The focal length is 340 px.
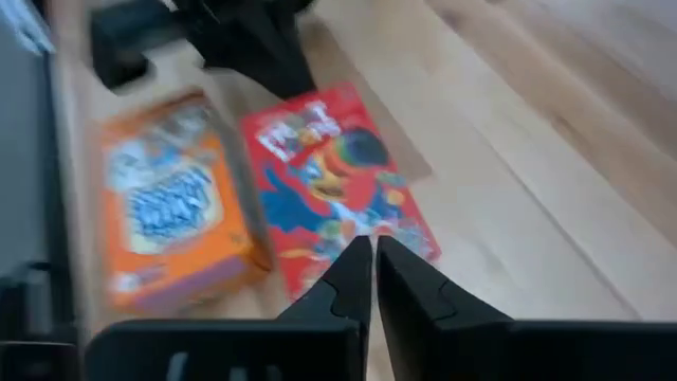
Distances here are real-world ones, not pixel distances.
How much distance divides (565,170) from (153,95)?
1.029 ft

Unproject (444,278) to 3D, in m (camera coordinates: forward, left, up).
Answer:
(0.075, -0.022, -0.019)

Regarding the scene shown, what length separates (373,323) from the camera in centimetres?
18.5

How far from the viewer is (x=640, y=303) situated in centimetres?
17.9

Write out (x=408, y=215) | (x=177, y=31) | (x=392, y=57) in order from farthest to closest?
(x=392, y=57), (x=177, y=31), (x=408, y=215)

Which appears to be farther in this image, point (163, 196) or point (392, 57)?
point (392, 57)

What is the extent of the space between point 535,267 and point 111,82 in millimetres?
255

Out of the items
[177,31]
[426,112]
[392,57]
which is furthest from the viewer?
[392,57]

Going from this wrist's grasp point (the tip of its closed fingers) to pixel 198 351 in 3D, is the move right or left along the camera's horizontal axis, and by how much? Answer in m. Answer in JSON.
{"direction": "left", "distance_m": 0.025}

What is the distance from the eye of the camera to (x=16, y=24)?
321mm

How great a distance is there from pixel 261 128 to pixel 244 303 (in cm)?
10.2

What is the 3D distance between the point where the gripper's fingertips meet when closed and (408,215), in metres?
0.065

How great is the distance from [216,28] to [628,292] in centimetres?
26.9

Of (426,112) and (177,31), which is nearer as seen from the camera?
(177,31)

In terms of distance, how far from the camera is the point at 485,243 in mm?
201

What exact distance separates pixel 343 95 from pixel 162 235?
0.418 feet

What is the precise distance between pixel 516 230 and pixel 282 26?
194 mm

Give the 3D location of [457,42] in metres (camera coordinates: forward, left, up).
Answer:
(0.279, -0.094, 0.123)

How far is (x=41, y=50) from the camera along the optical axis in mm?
325

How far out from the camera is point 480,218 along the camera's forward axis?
20.8 centimetres

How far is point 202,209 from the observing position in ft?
0.594

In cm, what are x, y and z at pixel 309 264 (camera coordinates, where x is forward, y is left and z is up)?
(16.5, 1.6, -3.4)

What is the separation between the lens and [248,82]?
0.915 ft

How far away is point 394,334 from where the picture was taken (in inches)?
3.18

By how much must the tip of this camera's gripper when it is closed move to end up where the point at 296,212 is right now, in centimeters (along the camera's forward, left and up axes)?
(6.8, 3.4, 0.9)

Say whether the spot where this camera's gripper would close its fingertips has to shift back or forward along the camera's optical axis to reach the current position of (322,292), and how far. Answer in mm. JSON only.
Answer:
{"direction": "back", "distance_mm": 41}

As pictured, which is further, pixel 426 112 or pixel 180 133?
pixel 426 112
